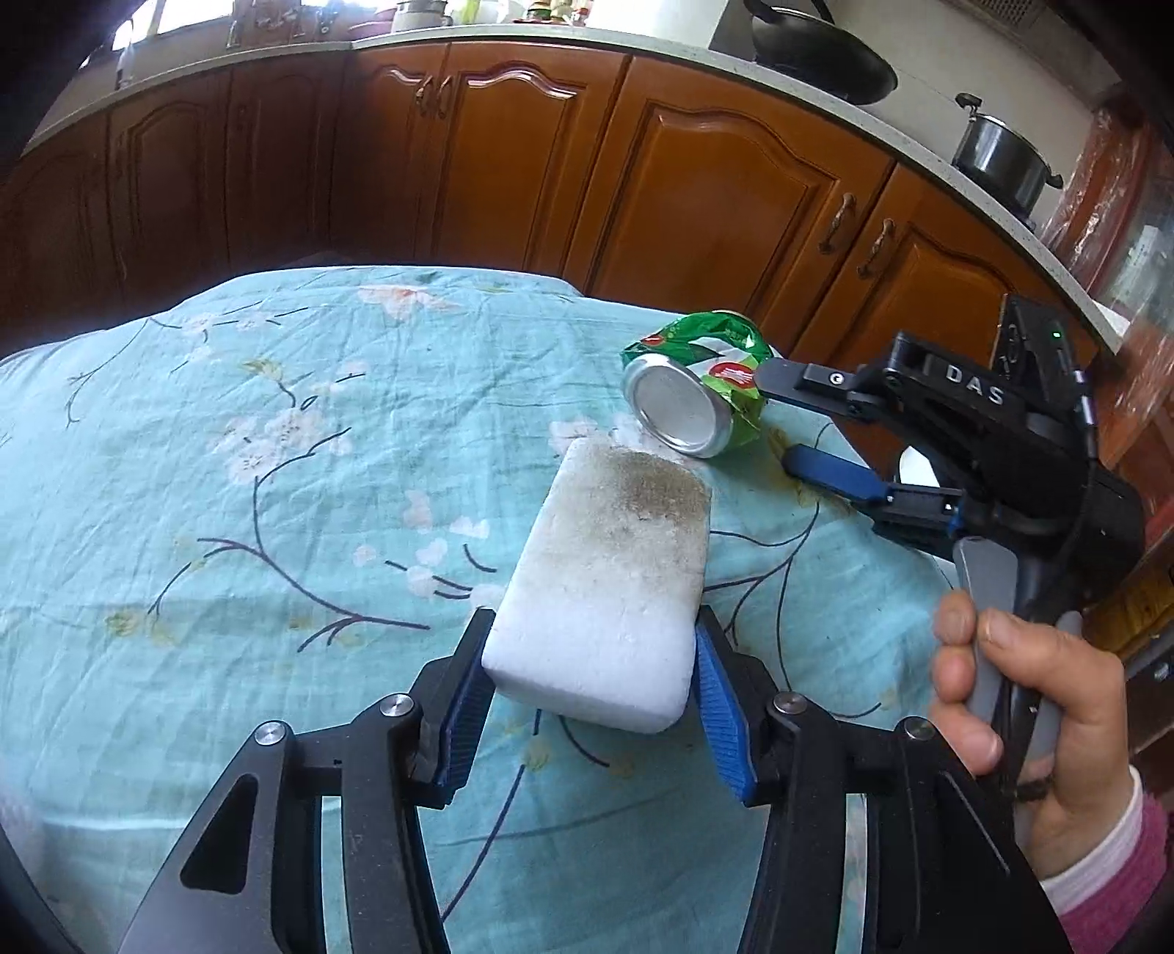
Does the teal floral cloth at <266, 498> come after or before the image centre in a right-to-left scan?
after

Poking the teal floral cloth at <266, 498> so it moves away from the image's vertical centre line: left or right side?
right

